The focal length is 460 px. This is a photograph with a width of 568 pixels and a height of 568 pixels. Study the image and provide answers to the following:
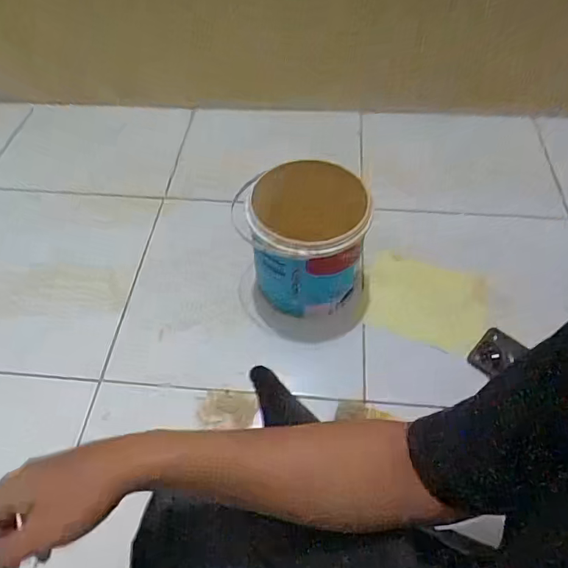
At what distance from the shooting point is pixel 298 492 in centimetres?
38.7

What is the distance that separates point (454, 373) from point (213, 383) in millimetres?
370

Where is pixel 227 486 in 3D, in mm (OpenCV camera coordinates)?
(-46, 166, 377)

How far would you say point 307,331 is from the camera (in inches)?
30.83

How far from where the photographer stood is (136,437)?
0.38 metres

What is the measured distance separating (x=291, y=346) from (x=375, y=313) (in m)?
0.16

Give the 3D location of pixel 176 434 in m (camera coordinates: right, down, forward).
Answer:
(-0.090, 0.125, 0.383)

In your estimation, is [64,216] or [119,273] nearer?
[119,273]

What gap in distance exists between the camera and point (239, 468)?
38.3 cm

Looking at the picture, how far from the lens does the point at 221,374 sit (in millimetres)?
716

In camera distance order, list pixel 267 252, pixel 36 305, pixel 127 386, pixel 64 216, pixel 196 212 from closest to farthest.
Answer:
pixel 267 252, pixel 127 386, pixel 36 305, pixel 196 212, pixel 64 216

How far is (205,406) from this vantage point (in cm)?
67.9

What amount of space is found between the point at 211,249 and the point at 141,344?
24.1 centimetres

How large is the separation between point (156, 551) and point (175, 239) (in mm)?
572

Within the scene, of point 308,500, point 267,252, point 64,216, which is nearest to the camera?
point 308,500

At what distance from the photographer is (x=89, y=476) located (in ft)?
1.17

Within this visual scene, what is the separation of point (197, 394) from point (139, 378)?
0.09 metres

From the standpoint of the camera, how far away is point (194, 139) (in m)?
0.91

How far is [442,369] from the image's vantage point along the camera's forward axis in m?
0.70

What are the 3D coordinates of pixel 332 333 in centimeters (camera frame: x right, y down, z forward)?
(8.3, 8.5, 78.6)

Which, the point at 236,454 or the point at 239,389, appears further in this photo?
the point at 239,389

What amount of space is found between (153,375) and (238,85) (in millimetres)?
458

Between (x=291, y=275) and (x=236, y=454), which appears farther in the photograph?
(x=291, y=275)
